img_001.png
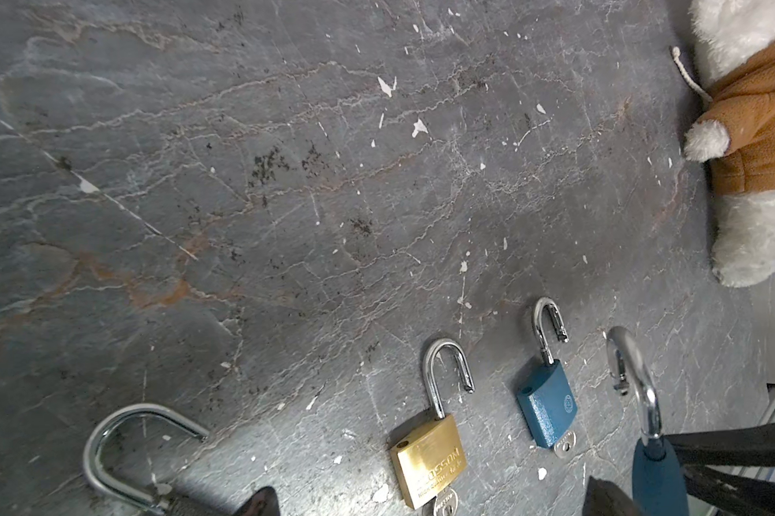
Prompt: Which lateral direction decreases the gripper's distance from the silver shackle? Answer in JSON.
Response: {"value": "right"}

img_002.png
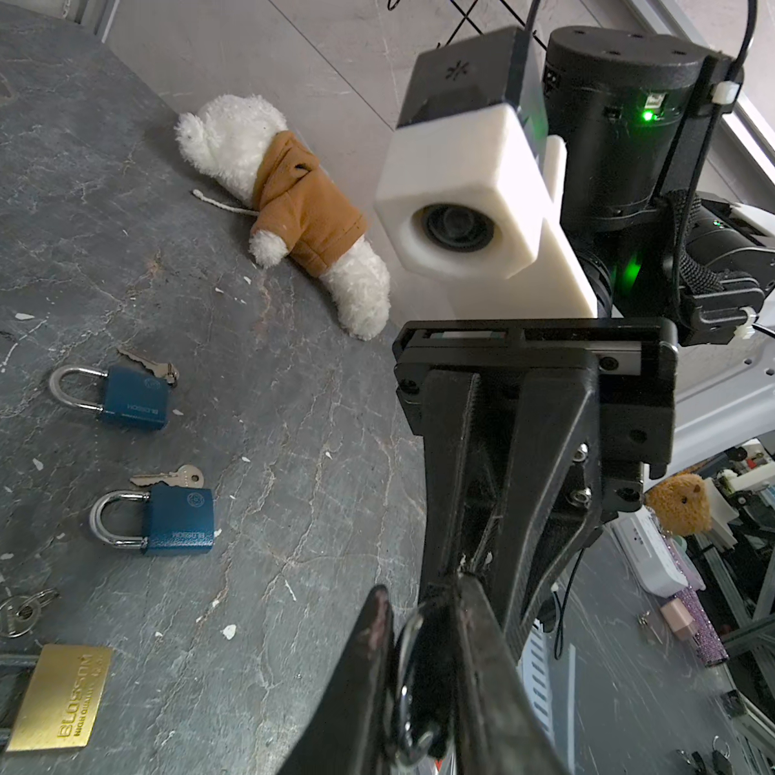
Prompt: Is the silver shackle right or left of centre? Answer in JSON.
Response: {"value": "left"}

